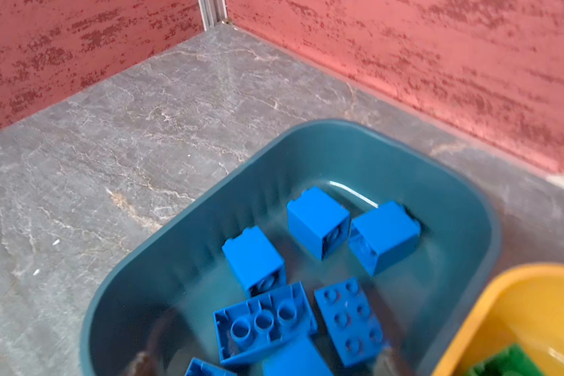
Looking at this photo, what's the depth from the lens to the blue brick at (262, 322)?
214 mm
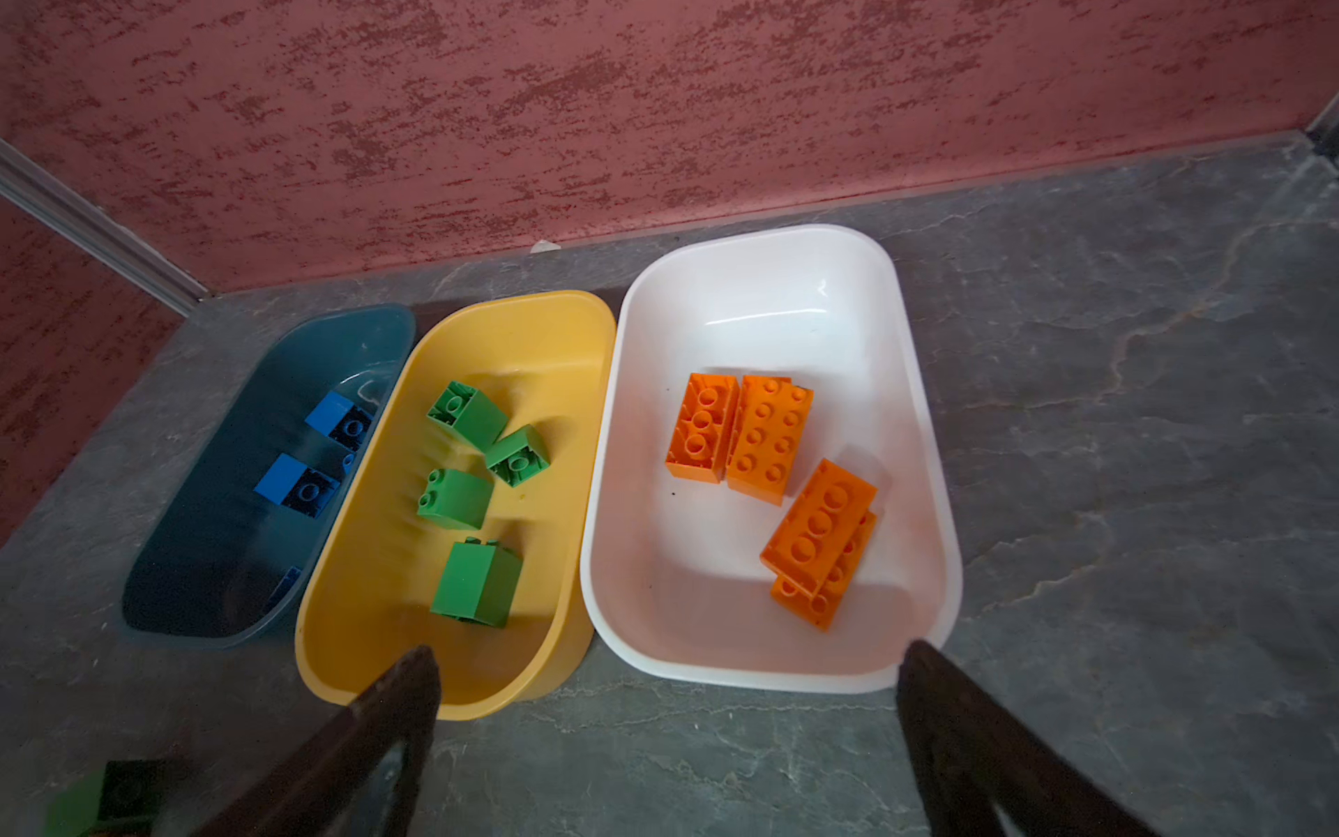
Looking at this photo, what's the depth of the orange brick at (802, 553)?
242 mm
